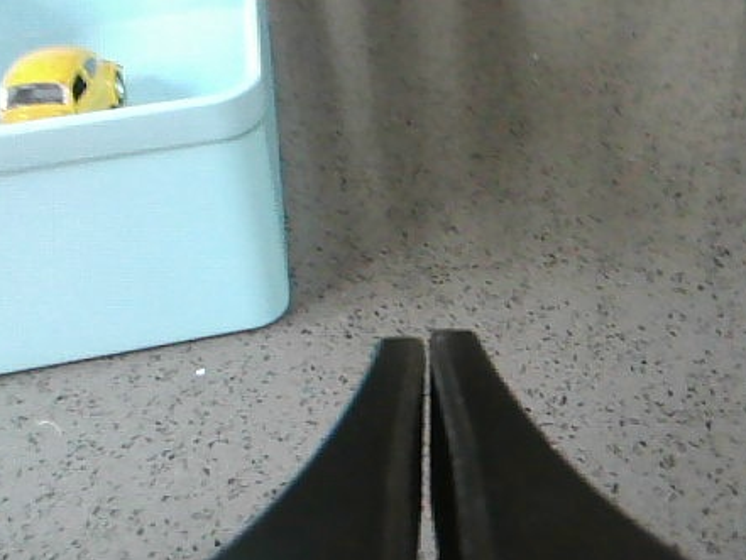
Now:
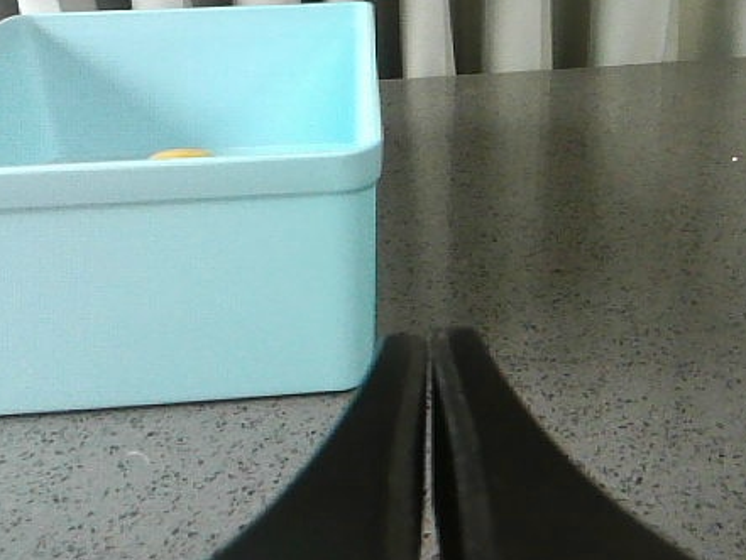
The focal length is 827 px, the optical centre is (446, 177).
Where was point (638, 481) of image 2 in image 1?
[563, 400]
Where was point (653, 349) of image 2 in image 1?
[576, 242]
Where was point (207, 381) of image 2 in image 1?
[110, 339]
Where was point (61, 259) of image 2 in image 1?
out of view
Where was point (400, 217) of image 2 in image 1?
[306, 98]
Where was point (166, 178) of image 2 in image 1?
[14, 153]
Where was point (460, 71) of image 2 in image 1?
out of view
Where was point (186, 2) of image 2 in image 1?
out of view
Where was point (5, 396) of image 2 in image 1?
out of view
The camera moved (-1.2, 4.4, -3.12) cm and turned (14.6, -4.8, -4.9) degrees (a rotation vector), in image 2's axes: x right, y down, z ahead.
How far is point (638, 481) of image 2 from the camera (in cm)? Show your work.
Match in image 1: (563, 400)
Lens distortion: small
With the camera's turn undone = (563, 400) rotated by (-14.6, 4.8, 4.9) degrees = (621, 668)
Disparity in y = 668 - 481 = 187 px
Pixels from centre = 668 - 177 = 491 px
Depth = (focal length * move down - pixels from centre * move ahead) / disparity = (827 * 4.4 - 491 * (-3.12)) / 187 = (3638.8 - (-1531.92)) / 187 = 5170.72 / 187 = 27.7 cm
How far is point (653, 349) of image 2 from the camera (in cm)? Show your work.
Match in image 1: (576, 242)
Lens distortion: small
With the camera's turn undone = (576, 242) rotated by (-14.6, 4.8, 4.9) degrees = (642, 481)
Disparity in y = 481 - 349 = 132 px
Pixels from centre = 481 - 177 = 304 px
Depth = (focal length * move down - pixels from centre * move ahead) / disparity = (827 * 4.4 - 304 * (-3.12)) / 132 = (3638.8 - (-948.48)) / 132 = 4587.28 / 132 = 34.8 cm
